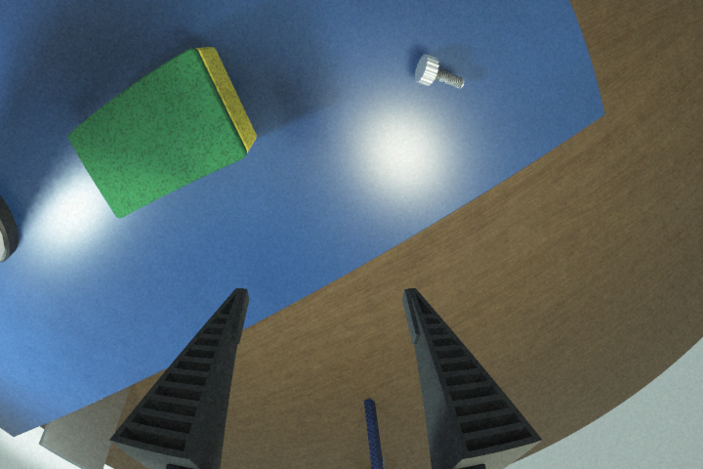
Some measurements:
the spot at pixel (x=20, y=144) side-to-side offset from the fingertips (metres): left by 0.264
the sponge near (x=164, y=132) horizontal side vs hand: left
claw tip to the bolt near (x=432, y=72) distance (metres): 0.138
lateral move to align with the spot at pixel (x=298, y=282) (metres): left by 0.024
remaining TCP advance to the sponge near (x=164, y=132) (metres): 0.069
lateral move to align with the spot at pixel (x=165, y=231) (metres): left by 0.129
